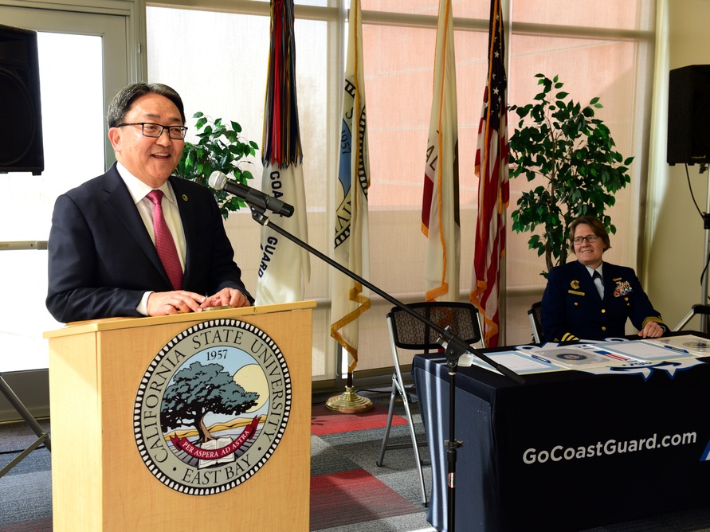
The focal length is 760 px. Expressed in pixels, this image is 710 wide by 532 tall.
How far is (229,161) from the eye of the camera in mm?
4263

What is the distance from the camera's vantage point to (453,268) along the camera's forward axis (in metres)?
5.11

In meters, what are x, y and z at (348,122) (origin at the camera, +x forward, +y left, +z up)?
(4.78, 0.04, 0.90)

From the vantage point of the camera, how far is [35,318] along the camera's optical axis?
15.3 ft

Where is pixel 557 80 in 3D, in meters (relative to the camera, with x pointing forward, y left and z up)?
(5.52, -1.47, 1.35)

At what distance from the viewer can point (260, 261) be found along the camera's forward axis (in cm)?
483

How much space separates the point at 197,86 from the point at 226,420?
11.5 feet

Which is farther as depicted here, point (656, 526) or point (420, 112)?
point (420, 112)

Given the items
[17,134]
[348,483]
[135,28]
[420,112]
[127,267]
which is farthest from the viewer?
[420,112]

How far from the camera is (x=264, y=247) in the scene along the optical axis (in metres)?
4.54

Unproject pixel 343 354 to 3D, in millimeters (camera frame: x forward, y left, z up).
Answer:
(5446, 85, -635)

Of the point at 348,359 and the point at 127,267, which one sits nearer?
the point at 127,267

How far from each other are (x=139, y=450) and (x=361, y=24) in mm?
3754

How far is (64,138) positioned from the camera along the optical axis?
4.62m

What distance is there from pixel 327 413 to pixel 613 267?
80.5 inches

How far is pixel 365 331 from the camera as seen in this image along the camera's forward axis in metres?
5.58

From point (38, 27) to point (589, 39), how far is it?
409 centimetres

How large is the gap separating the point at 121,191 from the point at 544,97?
13.2 ft

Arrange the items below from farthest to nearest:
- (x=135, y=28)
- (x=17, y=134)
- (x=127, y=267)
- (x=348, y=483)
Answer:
(x=135, y=28) → (x=348, y=483) → (x=17, y=134) → (x=127, y=267)

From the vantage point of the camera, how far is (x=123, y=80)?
4.67 metres

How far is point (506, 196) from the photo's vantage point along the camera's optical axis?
5.24m

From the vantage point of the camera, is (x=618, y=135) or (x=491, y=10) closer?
(x=491, y=10)

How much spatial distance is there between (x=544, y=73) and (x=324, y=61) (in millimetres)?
1848
